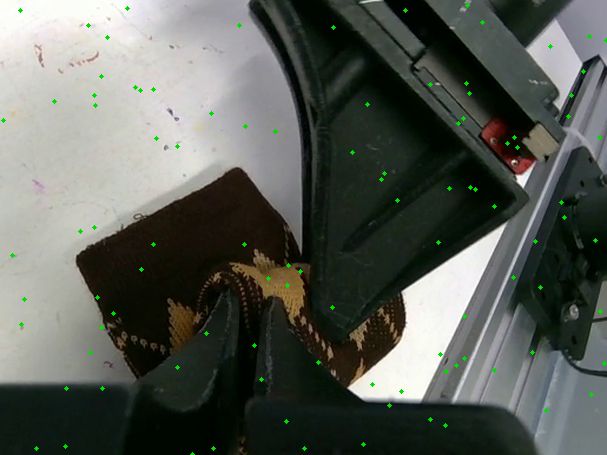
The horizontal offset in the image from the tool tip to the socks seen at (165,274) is 3 cm to the left.
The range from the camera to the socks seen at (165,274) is 15 cm.
